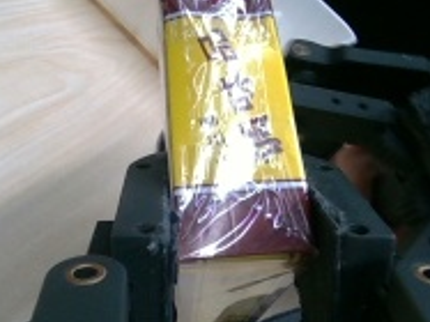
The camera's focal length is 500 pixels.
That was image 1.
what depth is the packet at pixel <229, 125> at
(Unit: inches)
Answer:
3.8 inches
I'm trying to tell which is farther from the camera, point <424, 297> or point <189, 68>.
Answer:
point <189, 68>
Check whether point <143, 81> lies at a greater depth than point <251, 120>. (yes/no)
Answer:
yes
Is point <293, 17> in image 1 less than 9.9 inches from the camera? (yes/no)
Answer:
no
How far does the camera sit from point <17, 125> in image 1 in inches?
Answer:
10.1 inches
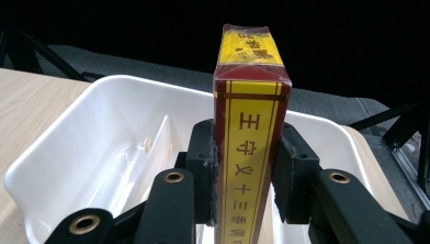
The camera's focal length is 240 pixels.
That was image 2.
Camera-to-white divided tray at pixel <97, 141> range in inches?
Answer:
8.9 inches
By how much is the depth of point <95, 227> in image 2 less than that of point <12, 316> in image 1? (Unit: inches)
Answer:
5.3 inches
